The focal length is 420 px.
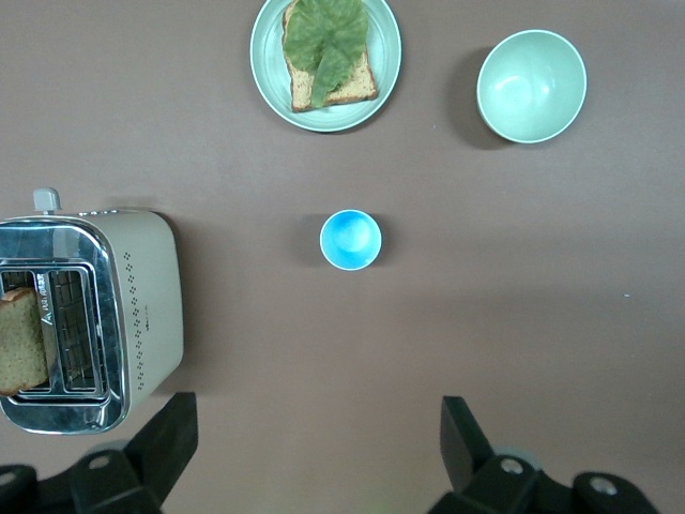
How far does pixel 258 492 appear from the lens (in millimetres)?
678

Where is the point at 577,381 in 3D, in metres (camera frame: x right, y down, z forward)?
(0.356, 0.185, 0.632)

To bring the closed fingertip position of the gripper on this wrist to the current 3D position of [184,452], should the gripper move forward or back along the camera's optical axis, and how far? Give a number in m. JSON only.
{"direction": "back", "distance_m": 0.024}

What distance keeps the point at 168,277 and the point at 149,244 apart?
0.062 metres

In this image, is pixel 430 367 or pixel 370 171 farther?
pixel 430 367

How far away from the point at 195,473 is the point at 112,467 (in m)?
0.671

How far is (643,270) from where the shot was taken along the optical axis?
0.602 meters

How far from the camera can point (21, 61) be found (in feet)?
1.876

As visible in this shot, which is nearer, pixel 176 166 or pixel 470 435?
pixel 470 435

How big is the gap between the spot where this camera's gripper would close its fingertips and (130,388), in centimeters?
39.9

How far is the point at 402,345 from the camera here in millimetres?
630

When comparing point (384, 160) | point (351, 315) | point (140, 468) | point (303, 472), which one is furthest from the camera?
point (303, 472)

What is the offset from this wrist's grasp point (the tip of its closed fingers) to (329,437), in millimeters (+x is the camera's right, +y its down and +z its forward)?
(-16, 217, 494)

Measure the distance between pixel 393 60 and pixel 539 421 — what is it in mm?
578

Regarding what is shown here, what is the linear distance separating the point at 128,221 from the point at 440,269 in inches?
16.64

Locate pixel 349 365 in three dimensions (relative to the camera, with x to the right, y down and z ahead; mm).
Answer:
(5, 160, 637)

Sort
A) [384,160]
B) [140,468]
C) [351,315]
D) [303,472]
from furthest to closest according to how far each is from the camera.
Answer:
[303,472]
[351,315]
[384,160]
[140,468]

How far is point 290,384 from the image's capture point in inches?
25.39

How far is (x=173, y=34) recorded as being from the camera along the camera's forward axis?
56.2 cm

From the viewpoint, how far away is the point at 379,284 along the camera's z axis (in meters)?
0.615

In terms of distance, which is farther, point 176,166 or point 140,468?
point 176,166

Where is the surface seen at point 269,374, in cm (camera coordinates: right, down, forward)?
(-11.9, 17.5, 64.3)

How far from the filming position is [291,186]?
0.594m

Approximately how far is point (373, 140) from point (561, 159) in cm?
26.6

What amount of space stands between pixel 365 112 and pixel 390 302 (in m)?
0.271

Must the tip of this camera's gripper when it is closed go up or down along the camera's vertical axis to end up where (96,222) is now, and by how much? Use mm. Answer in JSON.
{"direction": "up", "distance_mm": 106}

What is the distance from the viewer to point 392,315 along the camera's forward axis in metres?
0.623
